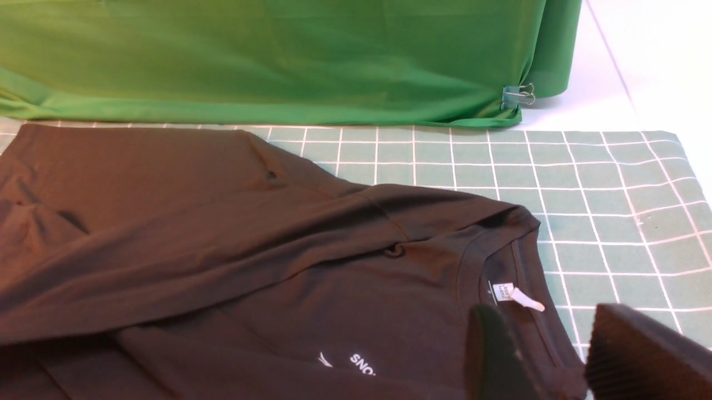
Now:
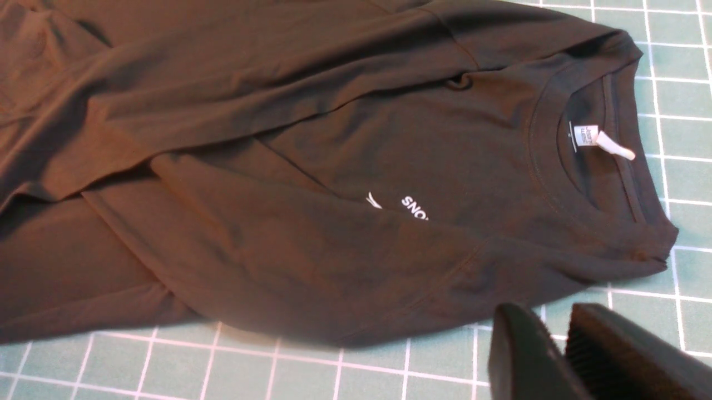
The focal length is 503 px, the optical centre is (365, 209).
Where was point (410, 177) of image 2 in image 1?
[357, 336]
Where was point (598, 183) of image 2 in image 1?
[519, 332]
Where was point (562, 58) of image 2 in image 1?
[475, 228]
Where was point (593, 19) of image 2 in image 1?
[498, 196]
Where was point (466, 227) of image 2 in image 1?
[409, 379]
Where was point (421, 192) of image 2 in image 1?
[368, 349]
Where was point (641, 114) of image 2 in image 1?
[546, 272]
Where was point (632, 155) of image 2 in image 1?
[542, 307]
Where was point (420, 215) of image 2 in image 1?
[368, 371]
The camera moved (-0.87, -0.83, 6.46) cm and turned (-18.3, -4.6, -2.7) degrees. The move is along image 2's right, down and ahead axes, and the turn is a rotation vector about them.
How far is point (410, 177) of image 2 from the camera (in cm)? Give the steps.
In image 1: (357, 336)
Lens distortion: small
With the camera's turn undone = (357, 336) rotated by (18.3, 4.6, 2.7) degrees = (395, 173)
Disparity in x = 395 - 410 = -15 px
Pixels from centre = 395 - 365 = 30 px
Depth = (focal length × move right - pixels from centre × move ahead) / disparity = (503 × (-0.87) - 30 × 6.46) / (-15) = (-437.61 - 193.8) / (-15) = -631.41 / (-15) = 42.1 cm
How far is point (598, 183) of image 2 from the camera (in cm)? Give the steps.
In image 1: (519, 332)
Lens distortion: small
With the camera's turn undone = (519, 332) rotated by (18.3, 4.6, 2.7) degrees = (557, 178)
Disparity in x = 557 - 598 = -41 px
Pixels from centre = 557 - 365 = 192 px
Depth = (focal length × move right - pixels from centre × move ahead) / disparity = (503 × (-0.87) - 192 × 6.46) / (-41) = (-437.61 - 1240.32) / (-41) = -1677.93 / (-41) = 40.9 cm
